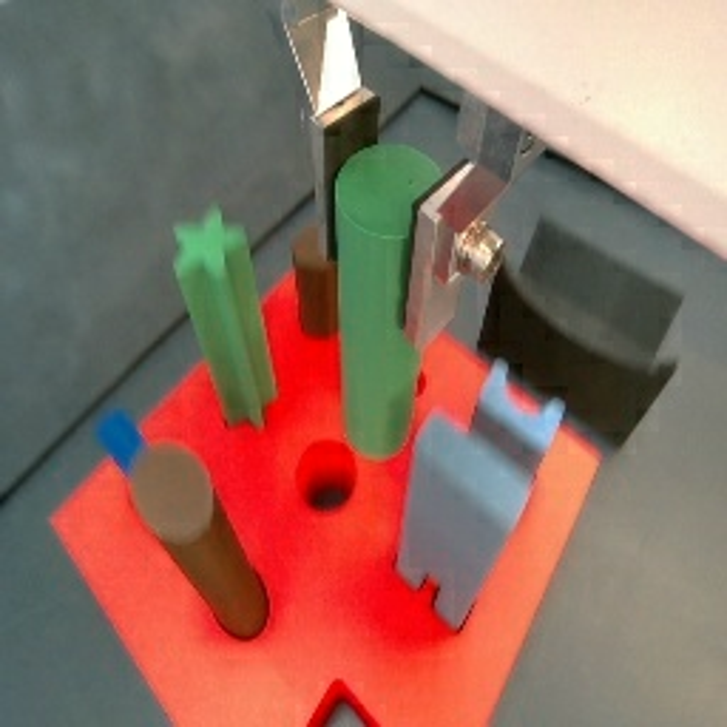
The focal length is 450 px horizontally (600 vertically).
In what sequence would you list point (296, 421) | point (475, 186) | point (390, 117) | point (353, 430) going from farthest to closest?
point (390, 117)
point (296, 421)
point (353, 430)
point (475, 186)

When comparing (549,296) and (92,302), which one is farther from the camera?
(549,296)

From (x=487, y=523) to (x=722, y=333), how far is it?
0.351m

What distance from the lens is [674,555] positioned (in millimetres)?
289

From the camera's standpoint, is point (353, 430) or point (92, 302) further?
point (92, 302)

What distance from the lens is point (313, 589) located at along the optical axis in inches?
9.22

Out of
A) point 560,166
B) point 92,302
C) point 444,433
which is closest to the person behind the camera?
point 444,433

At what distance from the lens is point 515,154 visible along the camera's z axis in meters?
0.090

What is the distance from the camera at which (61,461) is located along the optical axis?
12.84 inches

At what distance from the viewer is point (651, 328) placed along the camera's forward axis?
35.4 centimetres

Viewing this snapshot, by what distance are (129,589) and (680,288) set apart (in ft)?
1.532

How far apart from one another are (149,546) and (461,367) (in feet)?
0.679

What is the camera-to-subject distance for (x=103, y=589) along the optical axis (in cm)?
23.4

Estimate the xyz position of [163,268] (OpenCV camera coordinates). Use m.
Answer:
(-0.161, -0.062, 0.372)

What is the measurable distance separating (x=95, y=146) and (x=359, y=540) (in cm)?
30.2

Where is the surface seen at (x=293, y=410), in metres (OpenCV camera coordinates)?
(-0.039, 0.021, 0.285)

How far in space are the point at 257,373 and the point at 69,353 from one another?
17.3 cm

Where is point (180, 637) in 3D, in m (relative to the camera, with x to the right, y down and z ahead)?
(-0.088, 0.103, 0.223)

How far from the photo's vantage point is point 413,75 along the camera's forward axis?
538 millimetres

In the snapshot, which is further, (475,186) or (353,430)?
(353,430)

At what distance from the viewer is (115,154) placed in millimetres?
350

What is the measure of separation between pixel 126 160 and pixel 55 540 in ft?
0.727

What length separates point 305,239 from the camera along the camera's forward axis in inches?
11.16
